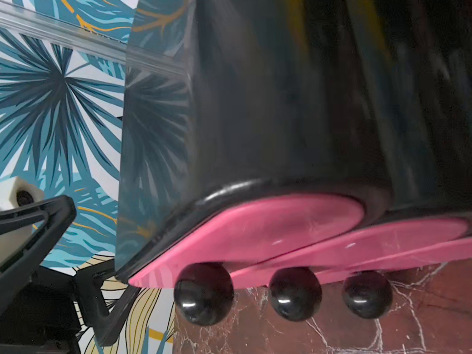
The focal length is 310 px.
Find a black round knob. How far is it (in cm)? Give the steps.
Position in the image: (203, 286)
Edge pixels: (174, 294), (233, 294)
Span in pixels = 233 - 174 = 59 px
Real span ≈ 2.8 cm
Distance = focal length × real span / span in pixels = 310 × 2.8 / 59 = 14.7 cm
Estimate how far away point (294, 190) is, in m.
0.081
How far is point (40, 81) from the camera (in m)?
0.633
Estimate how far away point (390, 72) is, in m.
0.111
